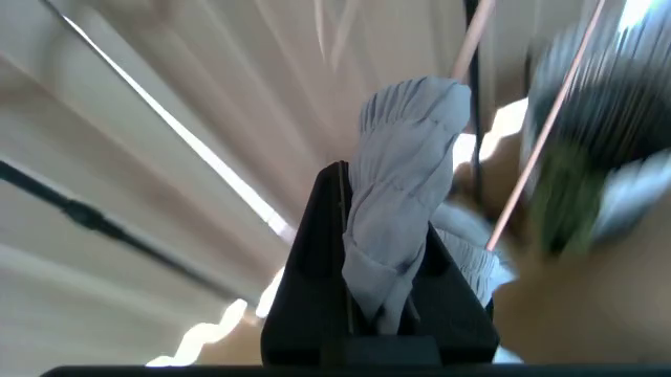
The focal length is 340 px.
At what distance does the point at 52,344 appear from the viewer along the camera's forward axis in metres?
0.899

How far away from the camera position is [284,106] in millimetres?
778

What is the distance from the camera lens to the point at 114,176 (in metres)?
0.680

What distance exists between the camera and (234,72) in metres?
0.668

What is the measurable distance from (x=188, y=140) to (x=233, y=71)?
0.549ft

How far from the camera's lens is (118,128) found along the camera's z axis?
0.631m

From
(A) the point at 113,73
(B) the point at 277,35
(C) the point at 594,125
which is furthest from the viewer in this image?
(C) the point at 594,125

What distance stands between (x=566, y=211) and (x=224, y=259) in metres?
0.861

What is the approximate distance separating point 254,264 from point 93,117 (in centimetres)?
66.2

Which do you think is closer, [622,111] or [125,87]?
[125,87]

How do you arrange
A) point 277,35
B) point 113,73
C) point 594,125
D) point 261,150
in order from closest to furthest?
point 113,73 < point 277,35 < point 261,150 < point 594,125

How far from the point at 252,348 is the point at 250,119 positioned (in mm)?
830

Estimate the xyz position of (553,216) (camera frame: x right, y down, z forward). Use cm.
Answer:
(43.5, 5.1, 66.8)

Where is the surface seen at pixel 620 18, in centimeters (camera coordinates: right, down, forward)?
(72.6, -43.4, 85.4)

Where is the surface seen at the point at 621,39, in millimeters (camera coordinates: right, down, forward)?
(754, -394, 883)

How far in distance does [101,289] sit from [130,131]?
0.451 metres

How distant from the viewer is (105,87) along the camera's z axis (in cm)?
56.4

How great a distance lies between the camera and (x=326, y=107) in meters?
0.840

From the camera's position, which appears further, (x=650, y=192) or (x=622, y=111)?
(x=622, y=111)

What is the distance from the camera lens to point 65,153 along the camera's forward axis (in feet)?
1.970

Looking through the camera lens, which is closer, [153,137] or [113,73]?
[113,73]

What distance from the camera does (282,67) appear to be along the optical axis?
716 millimetres

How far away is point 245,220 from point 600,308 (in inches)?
38.38
